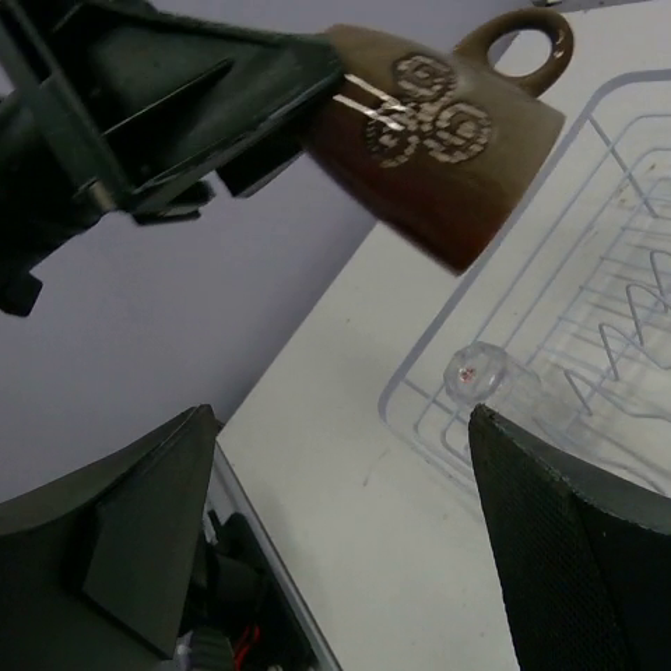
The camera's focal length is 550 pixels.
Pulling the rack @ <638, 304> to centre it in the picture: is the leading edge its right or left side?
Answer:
Left
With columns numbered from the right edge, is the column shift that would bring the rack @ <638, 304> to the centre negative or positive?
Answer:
Positive
